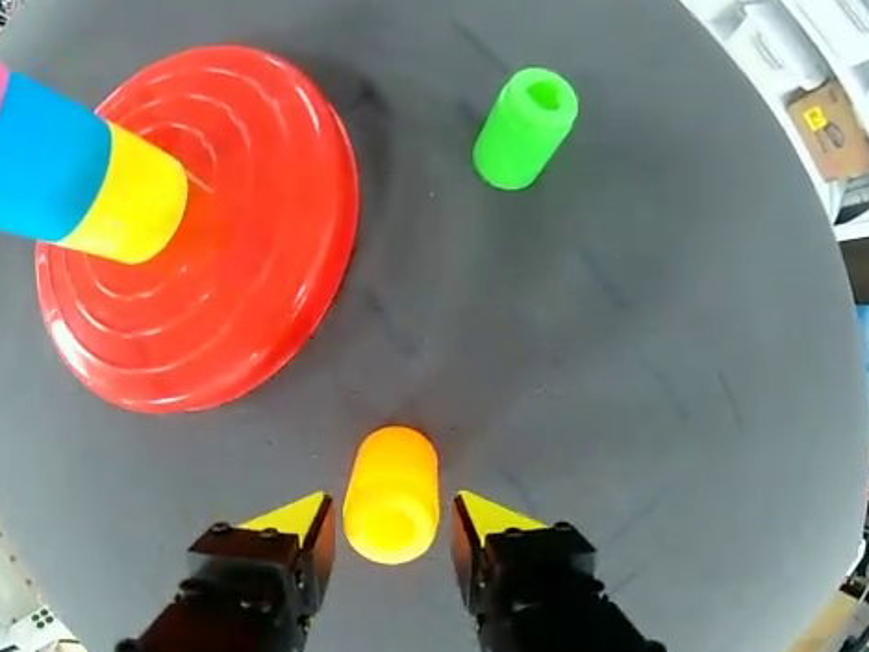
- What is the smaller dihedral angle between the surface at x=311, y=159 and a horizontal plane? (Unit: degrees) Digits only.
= 3
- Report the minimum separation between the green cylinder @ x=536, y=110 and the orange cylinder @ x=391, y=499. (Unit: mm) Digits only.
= 96
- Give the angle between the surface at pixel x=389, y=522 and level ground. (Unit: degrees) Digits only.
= 5
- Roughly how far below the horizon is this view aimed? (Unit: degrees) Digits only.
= 88
